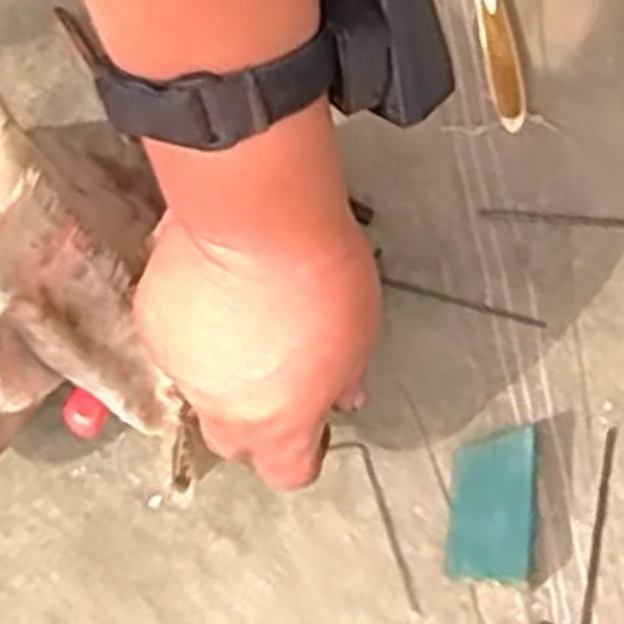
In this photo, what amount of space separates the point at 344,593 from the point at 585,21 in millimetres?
322

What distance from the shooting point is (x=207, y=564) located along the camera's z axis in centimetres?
51.9

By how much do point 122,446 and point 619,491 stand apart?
0.220m

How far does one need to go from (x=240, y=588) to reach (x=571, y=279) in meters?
0.211

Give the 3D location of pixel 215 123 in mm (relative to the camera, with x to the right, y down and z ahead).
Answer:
(-29, -57, 356)

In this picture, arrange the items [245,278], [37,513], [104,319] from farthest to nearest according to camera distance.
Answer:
[37,513] > [104,319] > [245,278]

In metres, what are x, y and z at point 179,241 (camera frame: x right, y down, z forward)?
(-0.048, -0.026, 0.429)

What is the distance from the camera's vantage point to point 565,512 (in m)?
0.536

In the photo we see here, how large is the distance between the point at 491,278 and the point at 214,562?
18.6 cm

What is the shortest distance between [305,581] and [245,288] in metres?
0.162

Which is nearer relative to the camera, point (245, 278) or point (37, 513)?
point (245, 278)

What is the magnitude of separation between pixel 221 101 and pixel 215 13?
0.031 meters

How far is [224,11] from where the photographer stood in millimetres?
330

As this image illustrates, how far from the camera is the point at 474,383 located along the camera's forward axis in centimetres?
55.8

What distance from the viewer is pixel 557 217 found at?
0.588 metres

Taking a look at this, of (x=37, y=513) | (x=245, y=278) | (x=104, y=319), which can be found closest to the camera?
(x=245, y=278)

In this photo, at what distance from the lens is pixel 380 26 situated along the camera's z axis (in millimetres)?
373

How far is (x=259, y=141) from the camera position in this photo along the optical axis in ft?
1.195

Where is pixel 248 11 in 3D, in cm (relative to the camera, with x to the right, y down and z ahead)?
(-1.8, -8.6, 33.4)

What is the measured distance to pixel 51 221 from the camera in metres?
0.452

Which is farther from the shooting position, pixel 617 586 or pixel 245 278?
pixel 617 586

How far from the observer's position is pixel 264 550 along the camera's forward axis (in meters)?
0.521
